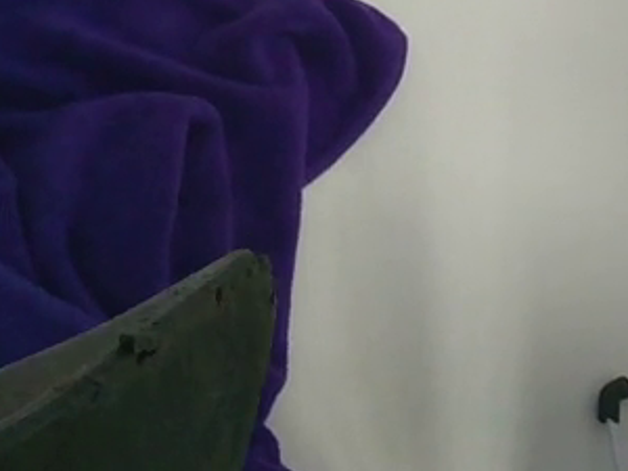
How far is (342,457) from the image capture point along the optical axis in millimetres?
374

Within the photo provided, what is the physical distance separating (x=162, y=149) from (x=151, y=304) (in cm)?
20.9

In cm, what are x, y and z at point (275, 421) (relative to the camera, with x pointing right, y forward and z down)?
(-1.2, 36.9, 7.1)

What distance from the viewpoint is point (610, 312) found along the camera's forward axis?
441 mm

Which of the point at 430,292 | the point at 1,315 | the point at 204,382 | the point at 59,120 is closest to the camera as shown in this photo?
the point at 204,382

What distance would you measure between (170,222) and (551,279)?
0.640 feet

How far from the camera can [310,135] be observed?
1.316ft

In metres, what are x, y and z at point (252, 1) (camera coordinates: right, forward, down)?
(-0.025, 0.399, -0.101)

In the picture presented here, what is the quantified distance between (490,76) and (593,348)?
0.147m

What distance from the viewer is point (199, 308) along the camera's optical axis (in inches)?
4.96

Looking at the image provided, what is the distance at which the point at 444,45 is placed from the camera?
1.481 ft

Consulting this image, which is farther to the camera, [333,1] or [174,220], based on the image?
[333,1]

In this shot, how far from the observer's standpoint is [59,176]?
32.3 centimetres

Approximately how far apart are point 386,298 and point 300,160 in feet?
0.233

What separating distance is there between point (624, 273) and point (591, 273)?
0.071 ft

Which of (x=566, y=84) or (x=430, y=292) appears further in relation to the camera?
(x=566, y=84)

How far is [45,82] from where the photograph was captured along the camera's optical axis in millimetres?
362

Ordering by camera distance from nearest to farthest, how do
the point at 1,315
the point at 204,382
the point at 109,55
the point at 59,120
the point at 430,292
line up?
the point at 204,382 < the point at 1,315 < the point at 59,120 < the point at 109,55 < the point at 430,292

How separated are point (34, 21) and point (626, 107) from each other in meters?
0.300

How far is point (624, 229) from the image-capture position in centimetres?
45.9

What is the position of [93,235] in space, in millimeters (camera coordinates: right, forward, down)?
(-69, 321, -1)

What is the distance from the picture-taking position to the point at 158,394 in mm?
113
